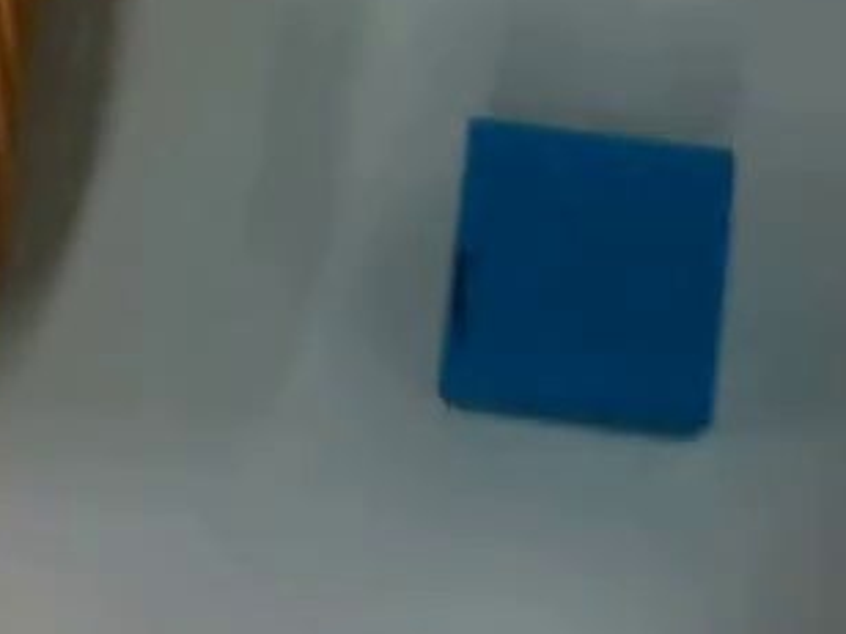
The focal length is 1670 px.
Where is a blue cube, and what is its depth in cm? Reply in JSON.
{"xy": [589, 267], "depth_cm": 29.6}
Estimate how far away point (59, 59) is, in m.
0.353
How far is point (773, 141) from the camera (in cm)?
34.7
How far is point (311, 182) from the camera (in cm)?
34.9
